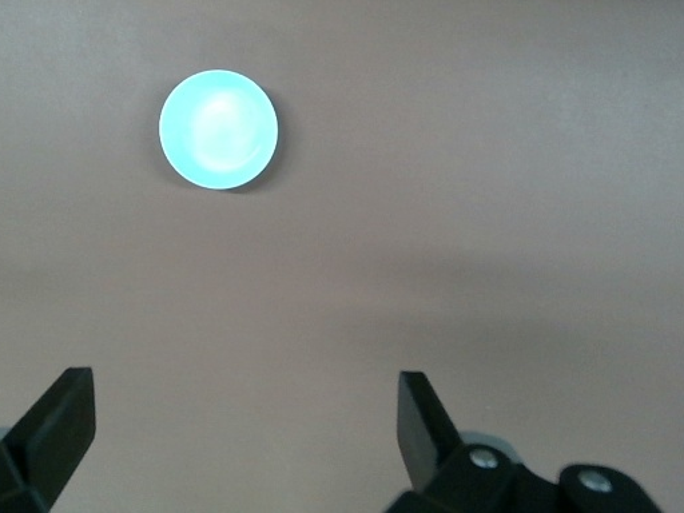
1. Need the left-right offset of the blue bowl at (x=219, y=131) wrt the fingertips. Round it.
0.06 meters left.
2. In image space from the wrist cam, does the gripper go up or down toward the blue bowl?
Up.
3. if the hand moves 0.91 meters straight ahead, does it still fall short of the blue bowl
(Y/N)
N.
